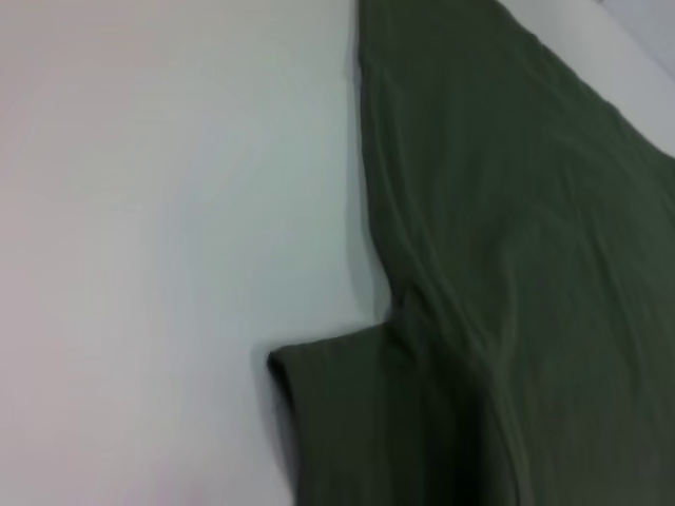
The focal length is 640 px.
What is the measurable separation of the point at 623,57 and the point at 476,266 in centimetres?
65.6

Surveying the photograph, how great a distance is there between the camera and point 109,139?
0.803ft

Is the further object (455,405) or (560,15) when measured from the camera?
(560,15)

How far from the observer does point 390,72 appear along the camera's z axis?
1.365 ft

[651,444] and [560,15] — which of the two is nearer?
[651,444]

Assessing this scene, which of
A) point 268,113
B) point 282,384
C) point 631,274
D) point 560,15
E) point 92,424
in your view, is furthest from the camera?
point 560,15

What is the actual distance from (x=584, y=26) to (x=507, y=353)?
62.6 centimetres

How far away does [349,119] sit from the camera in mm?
362

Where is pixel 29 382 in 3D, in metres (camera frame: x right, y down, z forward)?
(-0.086, 0.036, 0.185)

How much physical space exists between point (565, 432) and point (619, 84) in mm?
583

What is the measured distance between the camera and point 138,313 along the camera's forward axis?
0.713ft

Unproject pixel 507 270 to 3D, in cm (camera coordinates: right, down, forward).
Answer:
(10.6, 0.9, 38.6)

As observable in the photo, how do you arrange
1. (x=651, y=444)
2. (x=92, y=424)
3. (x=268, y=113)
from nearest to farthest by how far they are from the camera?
1. (x=92, y=424)
2. (x=268, y=113)
3. (x=651, y=444)

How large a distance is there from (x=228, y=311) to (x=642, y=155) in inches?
23.97

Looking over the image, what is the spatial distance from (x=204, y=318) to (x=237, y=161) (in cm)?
8.3

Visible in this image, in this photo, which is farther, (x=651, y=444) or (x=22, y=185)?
(x=651, y=444)

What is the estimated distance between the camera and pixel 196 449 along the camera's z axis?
207 millimetres

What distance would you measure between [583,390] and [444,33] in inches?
11.39

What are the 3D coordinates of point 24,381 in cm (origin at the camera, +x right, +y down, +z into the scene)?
(-8.7, 3.6, 18.4)

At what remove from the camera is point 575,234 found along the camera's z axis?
0.480 meters

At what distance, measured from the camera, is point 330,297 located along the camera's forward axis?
282 millimetres

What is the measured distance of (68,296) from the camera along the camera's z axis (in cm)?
20.4

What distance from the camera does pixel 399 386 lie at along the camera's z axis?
283 millimetres
